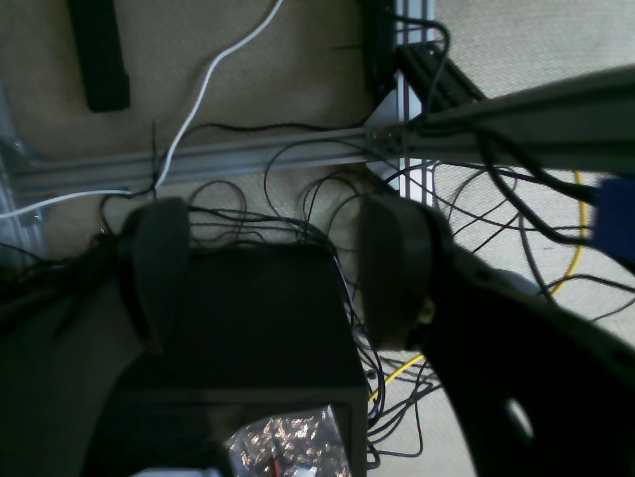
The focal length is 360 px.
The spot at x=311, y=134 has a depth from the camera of 29.0 inches.
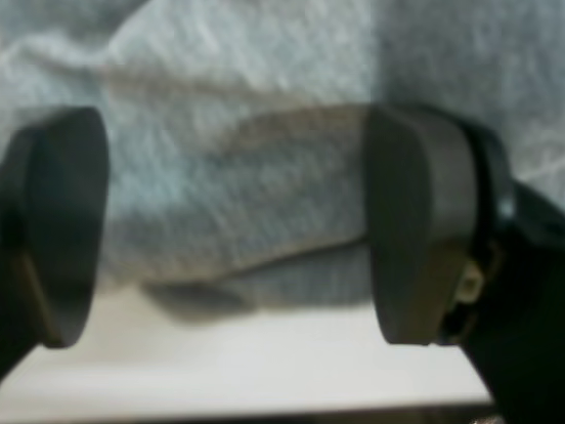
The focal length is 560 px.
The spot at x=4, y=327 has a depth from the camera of 3.2 inches.
